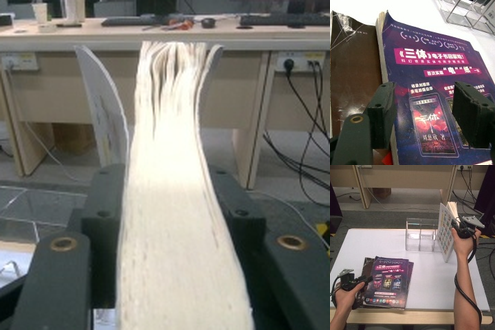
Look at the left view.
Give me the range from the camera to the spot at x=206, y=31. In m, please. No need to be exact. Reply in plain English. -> The depth is 1.4 m.
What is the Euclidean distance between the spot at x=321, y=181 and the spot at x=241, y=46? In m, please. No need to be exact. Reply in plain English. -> I get 0.9 m.
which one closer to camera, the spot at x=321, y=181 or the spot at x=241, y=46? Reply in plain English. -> It looks like the spot at x=241, y=46 is nearer.
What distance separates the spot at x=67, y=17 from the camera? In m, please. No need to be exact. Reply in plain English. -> Somewhere near 1.6 m.
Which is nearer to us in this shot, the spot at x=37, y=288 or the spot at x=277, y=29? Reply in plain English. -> That's the spot at x=37, y=288.
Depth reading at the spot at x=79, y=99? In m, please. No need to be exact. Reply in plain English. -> It's about 1.5 m away.
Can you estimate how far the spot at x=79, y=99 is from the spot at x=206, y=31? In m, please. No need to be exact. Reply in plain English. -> Approximately 0.6 m.
